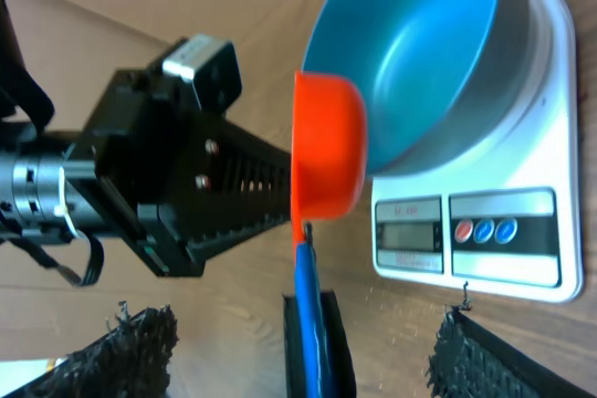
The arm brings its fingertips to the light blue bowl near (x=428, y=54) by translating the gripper 9 cm right, 6 cm up and 22 cm forward.
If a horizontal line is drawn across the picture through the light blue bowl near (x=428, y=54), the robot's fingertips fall below it.
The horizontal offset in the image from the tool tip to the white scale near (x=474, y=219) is 11 cm right.
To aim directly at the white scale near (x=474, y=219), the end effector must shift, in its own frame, down.
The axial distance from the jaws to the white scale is 14 cm.
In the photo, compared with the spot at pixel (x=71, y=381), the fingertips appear higher.
